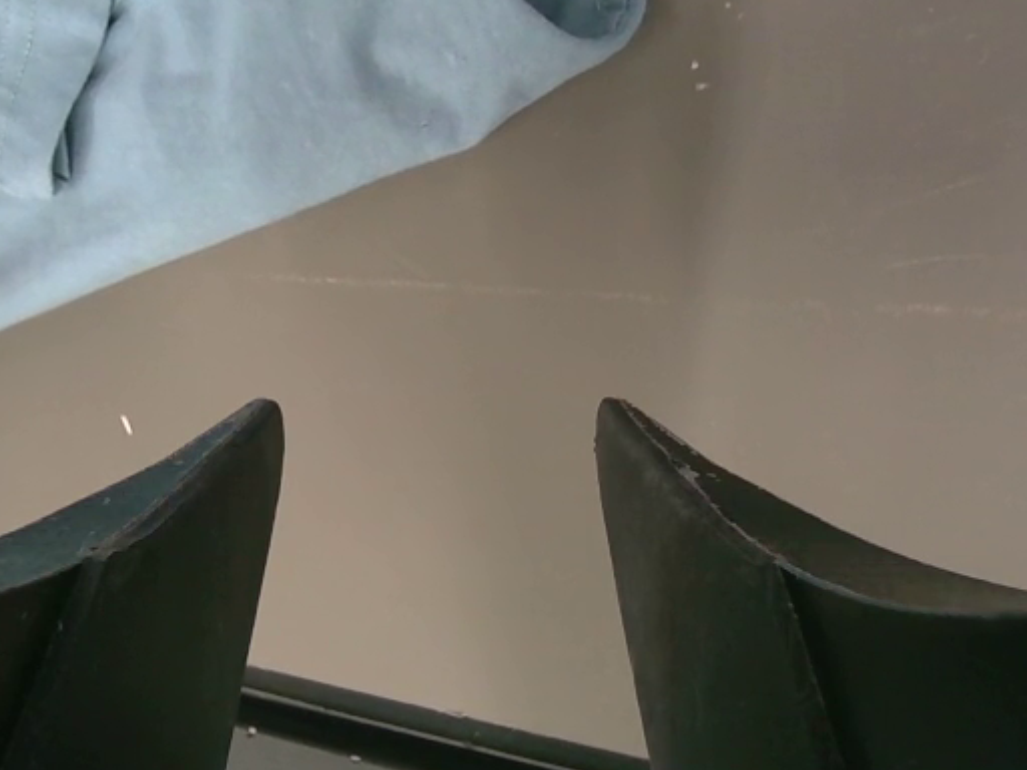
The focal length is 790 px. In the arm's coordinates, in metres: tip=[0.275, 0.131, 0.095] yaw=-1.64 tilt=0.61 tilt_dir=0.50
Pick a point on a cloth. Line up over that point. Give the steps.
Cloth: pixel (117, 43)
Going straight down, the gripper lands at: (544, 277)
Gap right in the picture ≈ -0.125 m
Gap up in the picture ≈ 0.059 m
Picture right, in the arm's axes = (cos(yaw), sin(yaw)) = (cos(-1.64), sin(-1.64)) = (-0.069, -0.998)
Picture up, in the arm's axes = (-sin(yaw), cos(yaw)) = (0.998, -0.069)
Move = gap right · picture right + gap up · picture up = -0.125 · (-0.069, -0.998) + 0.059 · (0.998, -0.069) = (0.068, 0.121) m
Goal = tip + move = (0.275, 0.131) + (0.068, 0.121) = (0.343, 0.252) m
Distance to move = √(0.068² + 0.121²) = 0.139 m
Lined up before the move (within 0.02 m)? 0.139 ≥ 0.02, so no
